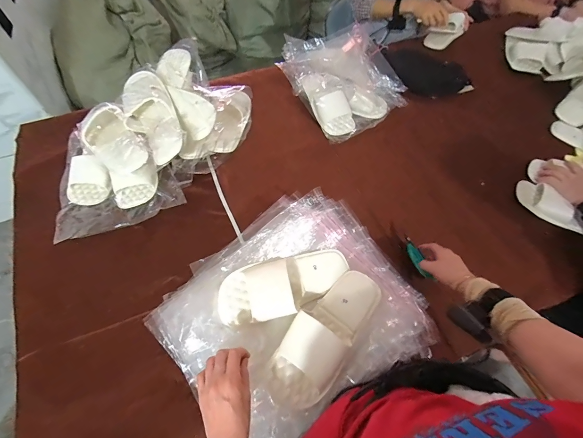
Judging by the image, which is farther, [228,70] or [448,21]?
[228,70]

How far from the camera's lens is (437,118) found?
2.839 feet

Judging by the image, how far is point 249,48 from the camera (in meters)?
1.65

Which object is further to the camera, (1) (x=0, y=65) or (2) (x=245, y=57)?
(2) (x=245, y=57)

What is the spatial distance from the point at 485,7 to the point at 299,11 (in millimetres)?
977

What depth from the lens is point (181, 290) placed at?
544 millimetres

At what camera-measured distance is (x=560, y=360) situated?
0.36 metres

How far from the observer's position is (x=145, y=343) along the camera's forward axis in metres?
0.54

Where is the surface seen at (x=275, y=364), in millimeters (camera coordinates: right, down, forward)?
(-28, 260, 504)

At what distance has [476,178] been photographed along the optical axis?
2.491 feet

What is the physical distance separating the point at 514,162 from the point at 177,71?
97.4cm

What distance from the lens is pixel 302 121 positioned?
2.730 ft

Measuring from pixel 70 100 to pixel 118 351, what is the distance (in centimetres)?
135.2

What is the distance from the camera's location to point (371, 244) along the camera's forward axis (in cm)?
65.2

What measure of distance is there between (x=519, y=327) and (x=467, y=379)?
0.354 ft

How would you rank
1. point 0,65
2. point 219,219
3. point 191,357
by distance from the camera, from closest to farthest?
point 191,357
point 219,219
point 0,65

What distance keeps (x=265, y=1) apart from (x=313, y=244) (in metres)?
1.49

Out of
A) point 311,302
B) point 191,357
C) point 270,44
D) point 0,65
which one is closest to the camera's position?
point 191,357

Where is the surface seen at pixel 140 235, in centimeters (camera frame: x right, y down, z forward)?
(-33.4, 3.7, 62.5)

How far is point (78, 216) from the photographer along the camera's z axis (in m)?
0.64

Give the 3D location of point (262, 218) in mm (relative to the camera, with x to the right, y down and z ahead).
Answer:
(-67, -1, 654)

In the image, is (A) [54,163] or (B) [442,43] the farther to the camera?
(B) [442,43]

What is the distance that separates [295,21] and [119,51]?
942 mm
